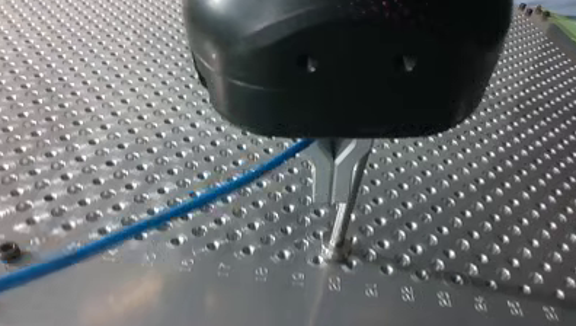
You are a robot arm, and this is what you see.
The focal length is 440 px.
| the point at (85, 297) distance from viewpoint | 21.3 cm |
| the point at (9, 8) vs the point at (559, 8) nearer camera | the point at (9, 8) |
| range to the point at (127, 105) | 35.4 cm |
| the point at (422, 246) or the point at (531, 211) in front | the point at (422, 246) |
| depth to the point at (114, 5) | 52.5 cm |
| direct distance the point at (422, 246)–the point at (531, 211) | 10.0 cm |
